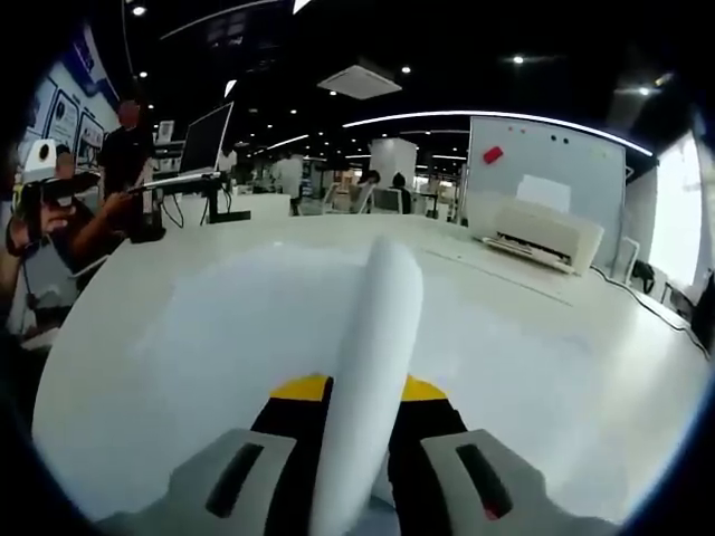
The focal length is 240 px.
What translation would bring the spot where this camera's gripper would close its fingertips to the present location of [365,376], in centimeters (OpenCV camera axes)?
(-0.9, -1.6, -4.7)

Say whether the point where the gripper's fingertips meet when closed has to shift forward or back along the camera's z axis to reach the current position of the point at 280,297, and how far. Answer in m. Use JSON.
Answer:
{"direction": "forward", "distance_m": 0.082}

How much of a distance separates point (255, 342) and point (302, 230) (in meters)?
0.401

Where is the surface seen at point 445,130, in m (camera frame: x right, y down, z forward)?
(2.033, -3.304, 4.533)

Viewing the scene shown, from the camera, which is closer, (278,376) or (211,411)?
(211,411)

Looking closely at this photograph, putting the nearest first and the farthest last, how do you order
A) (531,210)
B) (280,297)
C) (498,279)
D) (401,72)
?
1. (280,297)
2. (498,279)
3. (531,210)
4. (401,72)

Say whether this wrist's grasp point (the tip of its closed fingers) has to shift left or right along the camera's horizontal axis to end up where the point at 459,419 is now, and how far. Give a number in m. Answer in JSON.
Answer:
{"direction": "right", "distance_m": 0.027}

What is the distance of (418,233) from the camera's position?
0.608 m

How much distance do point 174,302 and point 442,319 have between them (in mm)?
251

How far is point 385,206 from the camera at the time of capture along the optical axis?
113.93 inches

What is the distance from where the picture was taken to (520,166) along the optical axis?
86.0cm

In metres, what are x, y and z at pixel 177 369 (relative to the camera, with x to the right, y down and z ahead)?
(-0.111, 0.060, 0.102)

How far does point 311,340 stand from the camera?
15.7 centimetres

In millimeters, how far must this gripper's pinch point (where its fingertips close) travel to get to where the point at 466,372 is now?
62

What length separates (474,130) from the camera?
3.215 ft

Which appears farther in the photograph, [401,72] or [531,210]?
[401,72]

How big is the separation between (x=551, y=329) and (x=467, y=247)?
1.211 feet

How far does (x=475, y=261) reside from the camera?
1.319ft

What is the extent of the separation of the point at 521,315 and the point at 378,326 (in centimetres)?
21.2

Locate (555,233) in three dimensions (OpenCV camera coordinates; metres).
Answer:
(0.527, -0.098, 0.457)

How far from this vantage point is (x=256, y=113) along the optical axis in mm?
4182

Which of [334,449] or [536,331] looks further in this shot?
[536,331]

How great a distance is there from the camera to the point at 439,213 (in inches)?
159.41

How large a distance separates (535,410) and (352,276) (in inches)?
9.18

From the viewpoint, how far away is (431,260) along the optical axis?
0.380m

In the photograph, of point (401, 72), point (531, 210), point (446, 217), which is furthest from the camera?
point (446, 217)

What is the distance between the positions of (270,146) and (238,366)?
19.513ft
